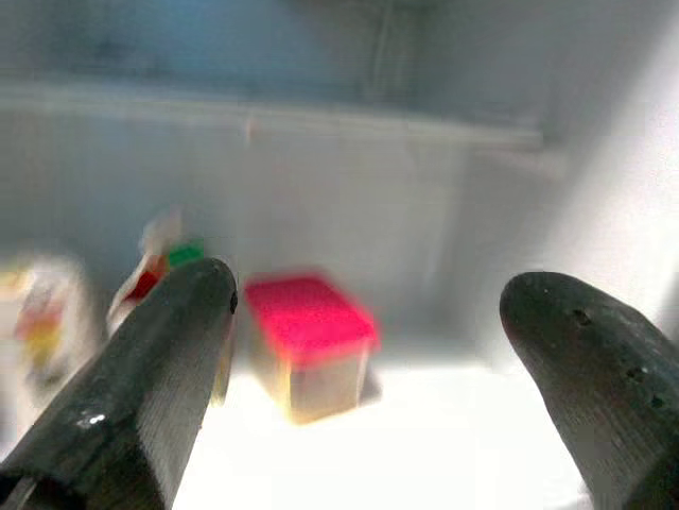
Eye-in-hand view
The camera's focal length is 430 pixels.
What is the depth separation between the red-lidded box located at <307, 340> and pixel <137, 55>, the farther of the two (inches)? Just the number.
5.5

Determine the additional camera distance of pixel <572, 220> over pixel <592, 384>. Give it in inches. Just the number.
7.3

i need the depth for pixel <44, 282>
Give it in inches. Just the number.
8.6

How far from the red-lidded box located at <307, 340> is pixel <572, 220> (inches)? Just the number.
6.9

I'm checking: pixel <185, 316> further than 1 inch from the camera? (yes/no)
yes

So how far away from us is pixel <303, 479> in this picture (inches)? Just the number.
9.3

